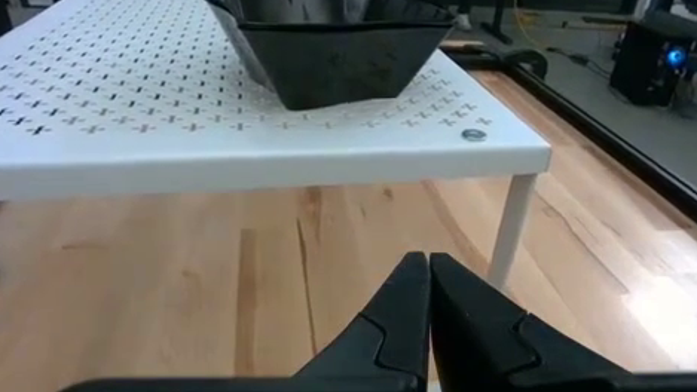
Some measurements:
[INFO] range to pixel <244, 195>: 43 cm
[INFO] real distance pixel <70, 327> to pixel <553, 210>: 38 cm
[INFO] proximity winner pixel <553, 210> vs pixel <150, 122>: Pixel <150, 122>
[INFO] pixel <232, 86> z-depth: 21 cm
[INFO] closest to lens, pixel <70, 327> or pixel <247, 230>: Pixel <70, 327>
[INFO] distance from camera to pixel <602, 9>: 467 cm
